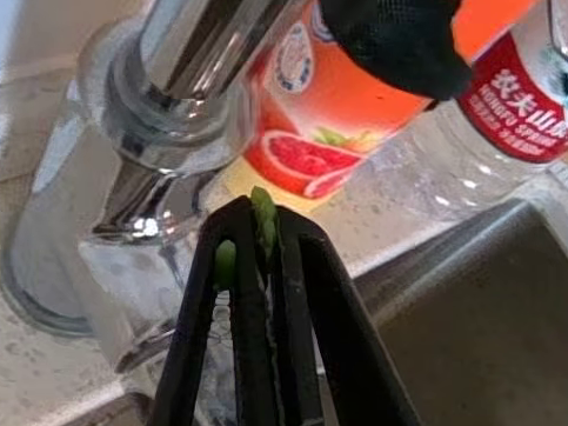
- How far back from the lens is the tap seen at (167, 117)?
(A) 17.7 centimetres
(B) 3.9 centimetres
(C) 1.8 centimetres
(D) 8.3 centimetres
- A
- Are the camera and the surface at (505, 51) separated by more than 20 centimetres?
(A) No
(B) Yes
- B
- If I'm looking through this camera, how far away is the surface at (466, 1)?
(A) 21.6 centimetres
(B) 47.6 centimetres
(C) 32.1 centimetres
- A
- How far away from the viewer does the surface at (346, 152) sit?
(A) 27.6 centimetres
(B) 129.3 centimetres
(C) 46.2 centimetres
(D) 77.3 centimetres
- A
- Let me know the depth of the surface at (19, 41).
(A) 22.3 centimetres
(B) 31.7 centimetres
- A
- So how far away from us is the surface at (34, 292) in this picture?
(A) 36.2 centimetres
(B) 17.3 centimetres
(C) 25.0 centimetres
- C
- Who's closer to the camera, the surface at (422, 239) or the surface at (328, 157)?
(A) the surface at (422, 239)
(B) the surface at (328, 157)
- B
